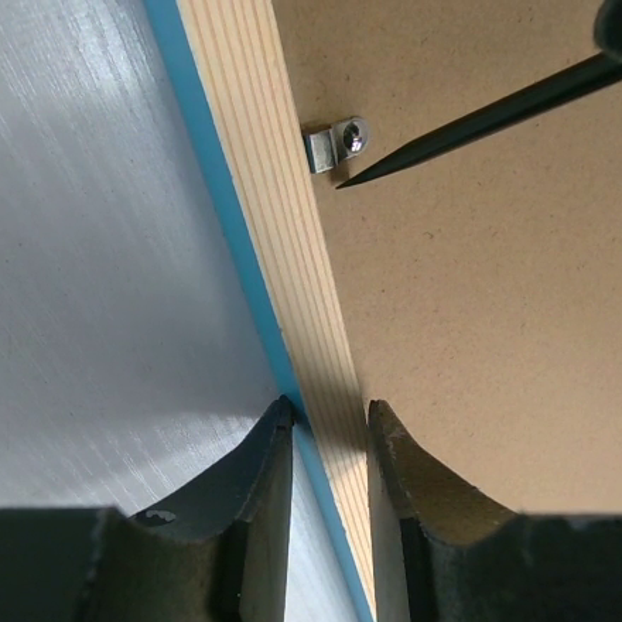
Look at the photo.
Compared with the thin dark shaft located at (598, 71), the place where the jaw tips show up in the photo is lower.
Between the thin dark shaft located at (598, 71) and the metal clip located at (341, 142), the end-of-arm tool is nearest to the metal clip.
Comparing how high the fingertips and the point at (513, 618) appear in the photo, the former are higher.
